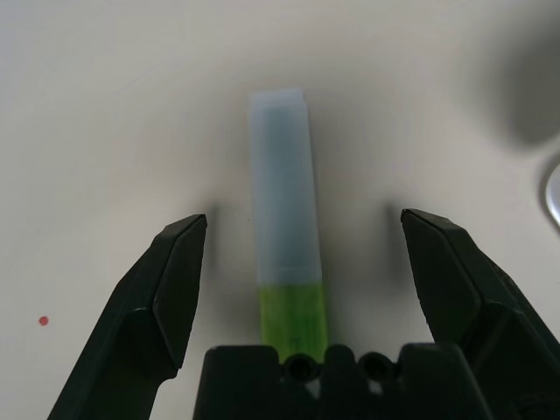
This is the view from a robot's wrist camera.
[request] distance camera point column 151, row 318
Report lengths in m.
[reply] Point column 151, row 318 lies at roughly 0.078 meters from the camera.
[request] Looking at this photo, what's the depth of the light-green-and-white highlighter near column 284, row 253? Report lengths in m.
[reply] The camera sees the light-green-and-white highlighter near column 284, row 253 at a depth of 0.135 meters.
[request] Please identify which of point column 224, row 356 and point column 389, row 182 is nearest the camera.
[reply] Checking point column 224, row 356 against point column 389, row 182, the one with less depth is point column 224, row 356.
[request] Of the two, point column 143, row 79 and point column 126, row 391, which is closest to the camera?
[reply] Looking at point column 143, row 79 and point column 126, row 391, what sits nearer the lens is point column 126, row 391.
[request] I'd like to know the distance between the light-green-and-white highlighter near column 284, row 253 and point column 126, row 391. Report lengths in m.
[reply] A string stretched from the light-green-and-white highlighter near column 284, row 253 to point column 126, row 391 would measure 0.075 meters.
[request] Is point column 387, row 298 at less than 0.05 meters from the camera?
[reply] No
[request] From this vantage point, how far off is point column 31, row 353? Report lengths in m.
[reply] Point column 31, row 353 sits 0.146 meters from the camera.
